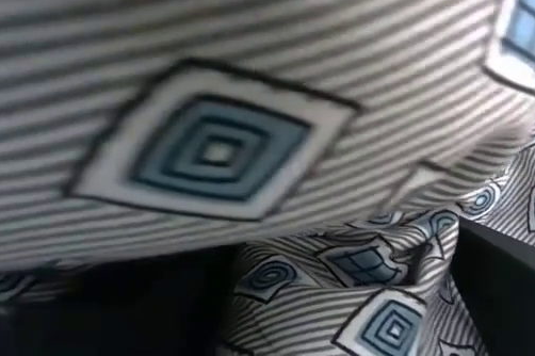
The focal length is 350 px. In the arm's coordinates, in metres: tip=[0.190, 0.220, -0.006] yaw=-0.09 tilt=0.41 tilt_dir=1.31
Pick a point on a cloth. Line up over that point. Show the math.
Cloth: pixel (295, 114)
Where the gripper would land: (340, 227)
Gap right in the picture ≈ -0.017 m
Gap up in the picture ≈ 0.023 m
Picture right, in the arm's axes = (cos(yaw), sin(yaw)) = (cos(-0.09), sin(-0.09)) = (0.996, -0.090)
Picture up, in the arm's axes = (-sin(yaw), cos(yaw)) = (0.090, 0.996)
Move = gap right * picture right + gap up * picture up = -0.017 * (0.996, -0.090) + 0.023 * (0.090, 0.996) = (-0.015, 0.024) m
Target = tip + move = (0.190, 0.220) + (-0.015, 0.024) = (0.175, 0.244) m
Distance to move = sqrt((-0.015)^2 + 0.024^2) = 0.028 m
Lined up to begin with (within 0.02 m)? 0.028 >= 0.02, so no
